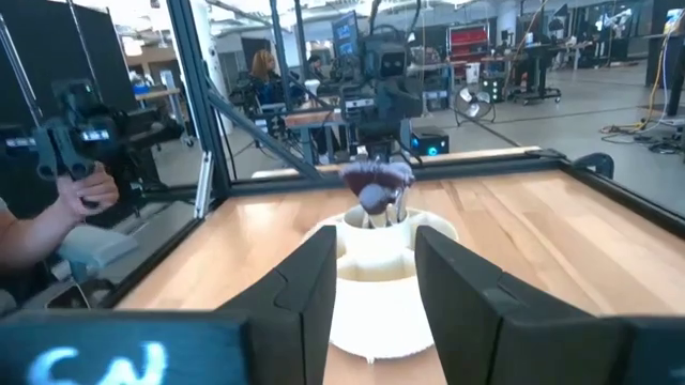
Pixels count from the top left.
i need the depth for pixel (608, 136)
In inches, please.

123.2 in.

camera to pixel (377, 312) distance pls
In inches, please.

10.8 in.

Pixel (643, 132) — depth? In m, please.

3.119 m.

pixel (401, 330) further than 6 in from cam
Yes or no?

Yes.

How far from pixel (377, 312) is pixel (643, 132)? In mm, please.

4009 mm.

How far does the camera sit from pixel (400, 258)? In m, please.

0.310 m.

